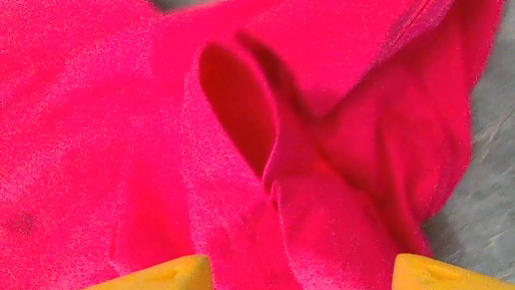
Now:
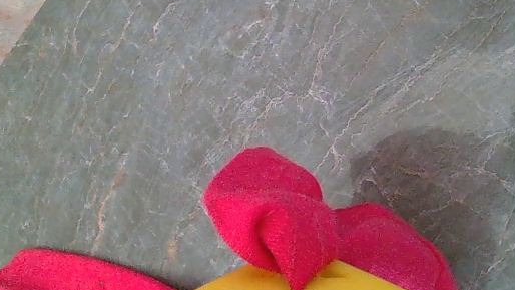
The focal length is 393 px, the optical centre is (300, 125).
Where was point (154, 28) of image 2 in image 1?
out of view
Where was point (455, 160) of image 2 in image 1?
out of view
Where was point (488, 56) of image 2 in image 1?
out of view
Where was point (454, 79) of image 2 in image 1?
out of view
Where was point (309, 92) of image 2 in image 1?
out of view
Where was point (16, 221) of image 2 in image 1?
out of view
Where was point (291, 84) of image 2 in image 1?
out of view
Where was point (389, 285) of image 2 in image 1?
on the gripper
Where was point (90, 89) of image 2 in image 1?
out of view
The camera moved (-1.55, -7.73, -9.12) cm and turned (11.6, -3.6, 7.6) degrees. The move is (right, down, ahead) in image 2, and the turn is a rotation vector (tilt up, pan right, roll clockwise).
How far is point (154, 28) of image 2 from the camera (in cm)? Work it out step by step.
Same point in image 1: out of view, so can't triangulate
Depth by eye ≈ 37.2 cm
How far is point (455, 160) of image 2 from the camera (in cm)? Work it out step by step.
Same point in image 1: out of view, so can't triangulate
Depth by eye ≈ 23.6 cm
